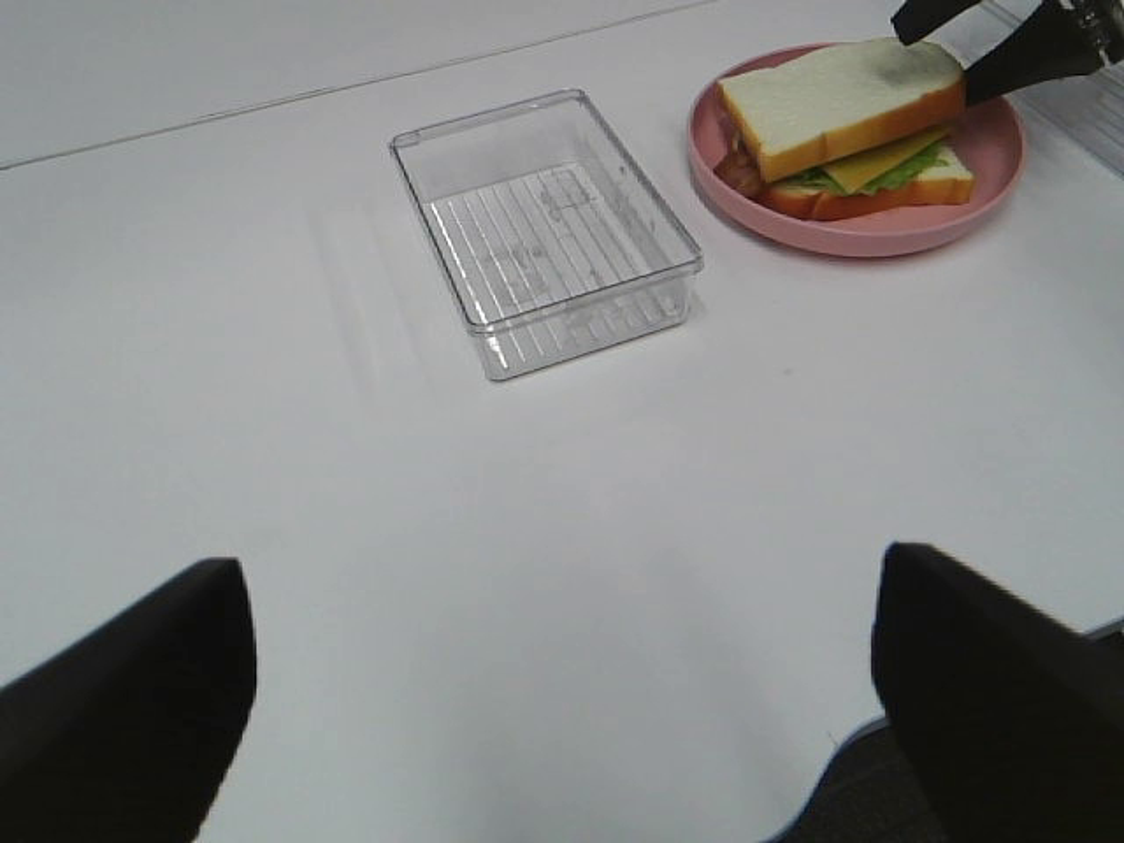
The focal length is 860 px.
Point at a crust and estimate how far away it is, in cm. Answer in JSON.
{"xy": [798, 202], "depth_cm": 53.2}
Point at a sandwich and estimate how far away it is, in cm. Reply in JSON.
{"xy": [845, 127], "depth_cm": 51.7}
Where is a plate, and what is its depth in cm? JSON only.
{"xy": [989, 141], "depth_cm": 56.2}
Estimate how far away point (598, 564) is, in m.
0.40
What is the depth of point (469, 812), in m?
0.33
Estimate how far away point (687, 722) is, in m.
0.35
